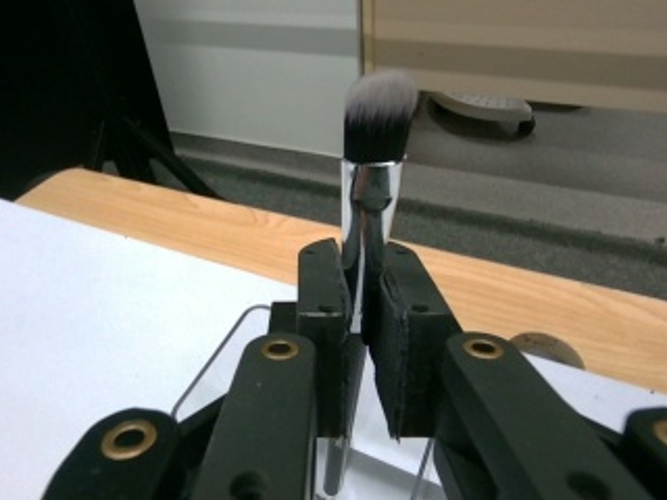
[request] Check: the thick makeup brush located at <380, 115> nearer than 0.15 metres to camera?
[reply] yep
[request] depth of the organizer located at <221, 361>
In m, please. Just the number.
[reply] 0.18
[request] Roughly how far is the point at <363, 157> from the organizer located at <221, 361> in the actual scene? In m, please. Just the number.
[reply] 0.12
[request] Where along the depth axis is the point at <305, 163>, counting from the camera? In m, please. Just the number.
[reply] 1.59
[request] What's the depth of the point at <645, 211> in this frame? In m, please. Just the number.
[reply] 1.36
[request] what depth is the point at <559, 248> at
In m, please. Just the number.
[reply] 1.27
